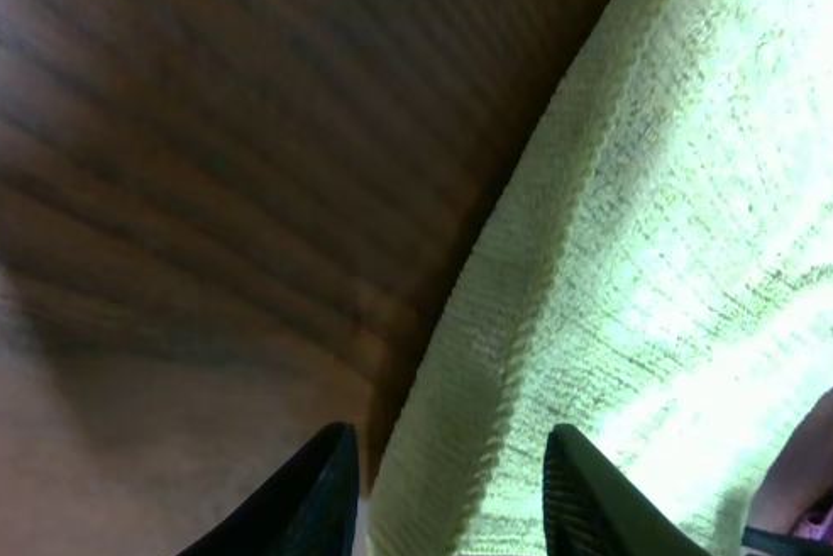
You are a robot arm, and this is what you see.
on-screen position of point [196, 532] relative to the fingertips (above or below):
below
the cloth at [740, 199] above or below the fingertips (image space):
above
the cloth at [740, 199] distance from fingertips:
118 millimetres
